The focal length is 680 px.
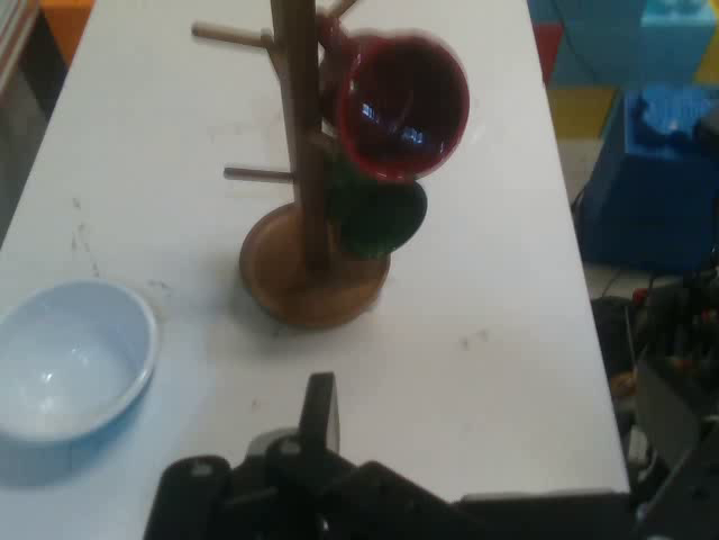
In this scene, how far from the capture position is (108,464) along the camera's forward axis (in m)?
0.580

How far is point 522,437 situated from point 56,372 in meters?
0.417

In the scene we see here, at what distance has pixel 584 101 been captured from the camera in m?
1.476

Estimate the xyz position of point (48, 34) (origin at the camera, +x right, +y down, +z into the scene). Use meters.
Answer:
(-0.555, -0.419, 1.223)

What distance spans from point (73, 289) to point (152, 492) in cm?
19.2

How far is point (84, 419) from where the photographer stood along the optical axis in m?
0.597

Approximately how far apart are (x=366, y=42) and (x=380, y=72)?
0.062 m

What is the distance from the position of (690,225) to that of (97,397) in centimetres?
103.8

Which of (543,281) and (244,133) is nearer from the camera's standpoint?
(543,281)

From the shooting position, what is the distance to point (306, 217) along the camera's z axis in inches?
23.76

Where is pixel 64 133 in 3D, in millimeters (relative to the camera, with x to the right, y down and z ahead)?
(-341, -157, 792)

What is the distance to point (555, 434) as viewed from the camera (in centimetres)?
59.9

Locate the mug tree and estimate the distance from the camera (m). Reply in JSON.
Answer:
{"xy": [298, 135], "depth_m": 0.514}

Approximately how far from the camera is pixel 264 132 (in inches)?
31.39

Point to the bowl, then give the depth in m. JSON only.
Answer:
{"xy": [69, 360], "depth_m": 0.620}

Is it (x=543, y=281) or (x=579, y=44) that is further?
(x=579, y=44)

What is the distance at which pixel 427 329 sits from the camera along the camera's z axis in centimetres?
65.4

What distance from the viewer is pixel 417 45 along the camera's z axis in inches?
17.95

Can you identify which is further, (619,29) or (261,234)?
(619,29)
